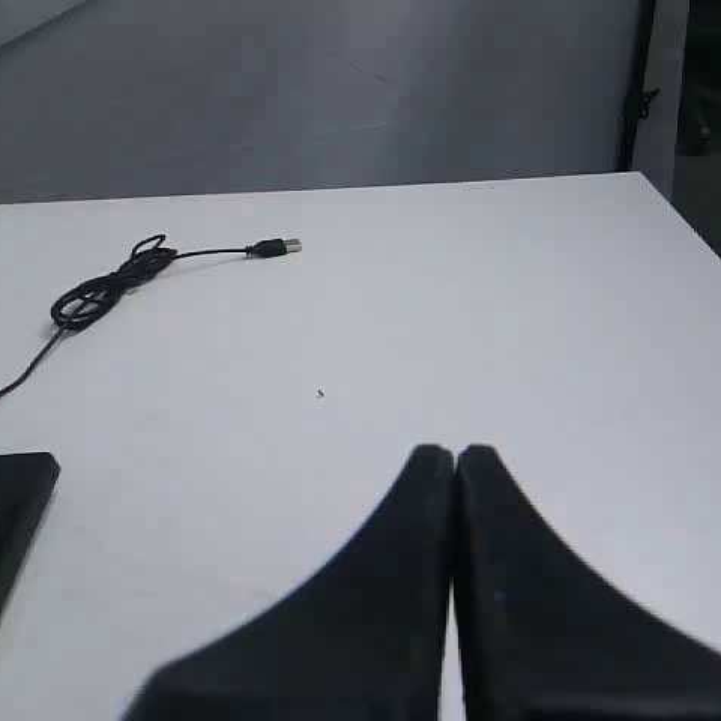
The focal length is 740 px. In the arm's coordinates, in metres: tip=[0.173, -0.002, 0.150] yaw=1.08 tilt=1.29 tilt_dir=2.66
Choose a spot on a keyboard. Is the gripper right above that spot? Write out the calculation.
Keyboard: at (6, 487)
Spot straight below the gripper: below the image
Gap right in the image ≈ -0.191 m
Gap up in the image ≈ 0.145 m
Image right, in the arm's axes = (cos(yaw), sin(yaw)) = (cos(1.08), sin(1.08)) = (0.471, 0.882)
Image up, in the arm's axes = (-sin(yaw), cos(yaw)) = (-0.882, 0.471)
Move = gap right × image right + gap up × image up = -0.191 × (0.471, 0.882) + 0.145 × (-0.882, 0.471) = (-0.218, -0.100) m
Goal = tip + move = (0.173, -0.002) + (-0.218, -0.100) = (-0.045, -0.102) m
Distance to move = √((-0.218)² + (-0.100)²) = 0.240 m
Lined up (within 0.02 m)? 0.240 ≥ 0.02, so no
